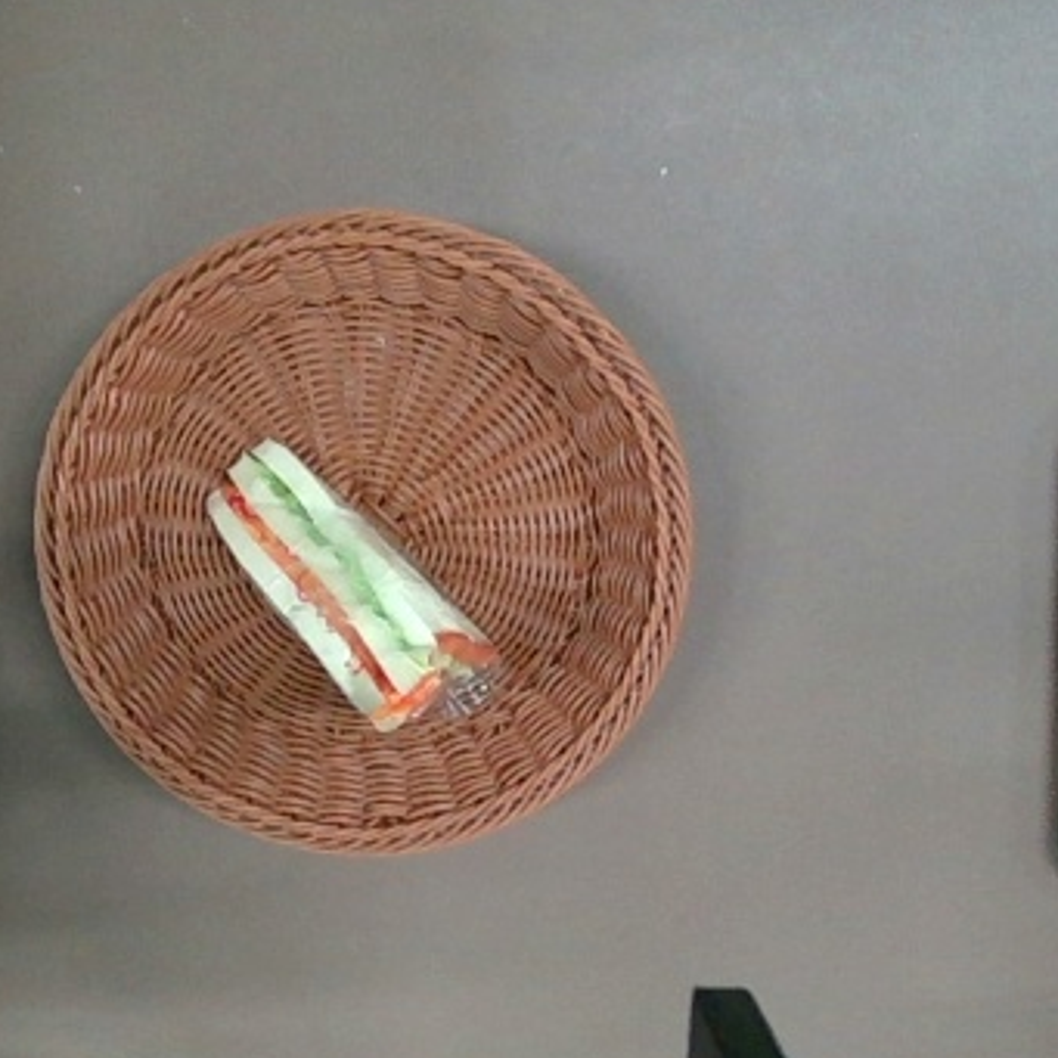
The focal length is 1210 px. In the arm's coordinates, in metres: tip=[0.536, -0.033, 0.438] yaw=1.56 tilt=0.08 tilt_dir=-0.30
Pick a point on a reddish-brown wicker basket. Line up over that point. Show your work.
Reddish-brown wicker basket: pixel (435, 370)
Spot straight below the gripper: (421, 518)
Gap right in the image ≈ 0.006 m
Gap up in the image ≈ 0.069 m
Image right, in the arm's axes = (cos(yaw), sin(yaw)) = (cos(1.56), sin(1.56)) = (0.011, 1.000)
Image up, in the arm's axes = (-sin(yaw), cos(yaw)) = (-1.000, 0.011)
Move = gap right × image right + gap up × image up = 0.006 × (0.011, 1.000) + 0.069 × (-1.000, 0.011) = (-0.069, 0.007) m
New position = tip + move = (0.536, -0.033) + (-0.069, 0.007) = (0.467, -0.026) m
Distance to move = √((-0.069)² + 0.007²) = 0.069 m
Lined up to begin with (within 0.02 m)? 0.069 ≥ 0.02, so no
